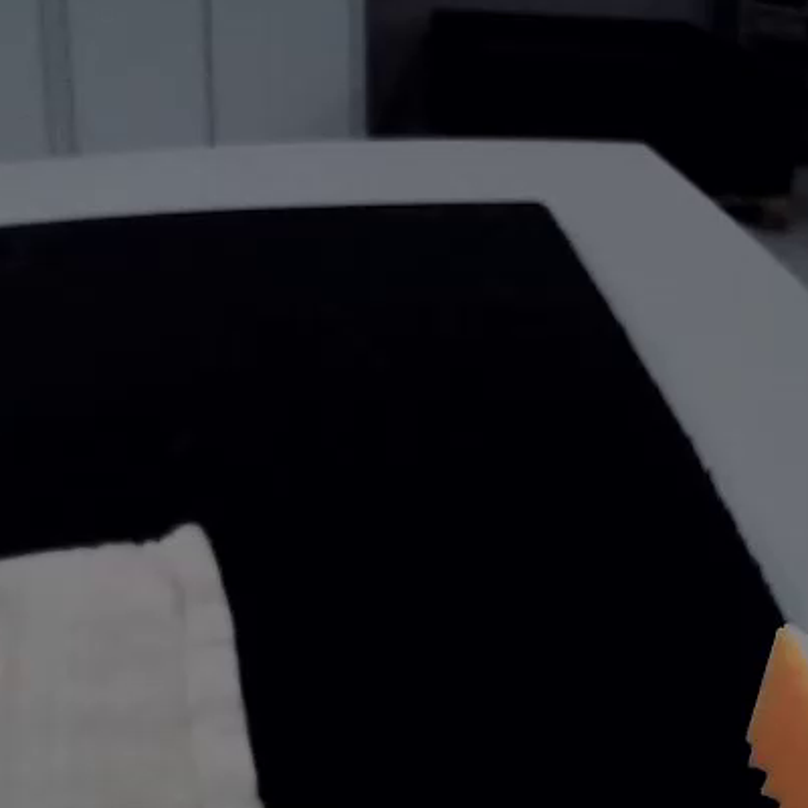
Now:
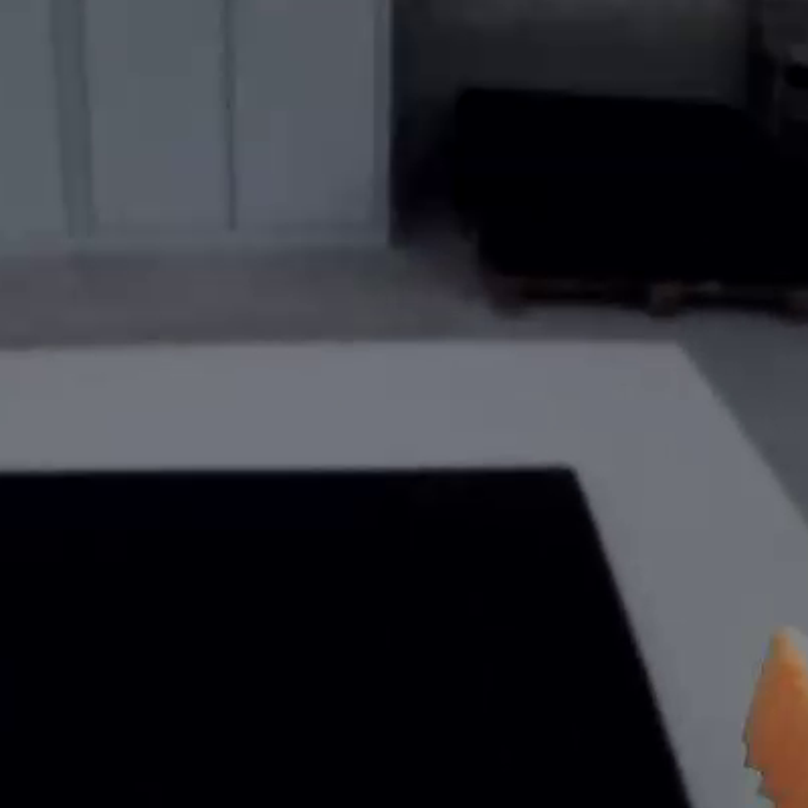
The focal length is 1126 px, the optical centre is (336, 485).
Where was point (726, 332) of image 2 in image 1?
hidden
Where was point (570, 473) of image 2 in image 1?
[542, 207]
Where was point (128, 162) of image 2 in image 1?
[108, 91]
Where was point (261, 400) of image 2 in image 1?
[247, 172]
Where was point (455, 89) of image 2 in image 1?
[427, 17]
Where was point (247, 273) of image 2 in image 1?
hidden
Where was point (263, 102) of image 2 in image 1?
[239, 27]
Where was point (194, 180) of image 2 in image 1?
[174, 106]
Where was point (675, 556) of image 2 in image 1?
[650, 258]
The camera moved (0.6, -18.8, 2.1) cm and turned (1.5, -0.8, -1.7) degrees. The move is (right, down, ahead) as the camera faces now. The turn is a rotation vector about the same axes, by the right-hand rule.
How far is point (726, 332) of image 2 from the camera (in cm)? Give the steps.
Same point in image 1: hidden, so can't triangulate
Depth: about 299.7 cm
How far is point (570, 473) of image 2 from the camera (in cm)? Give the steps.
Same point in image 1: (542, 207)
Lens distortion: too large to triangulate
Depth: about 83.2 cm
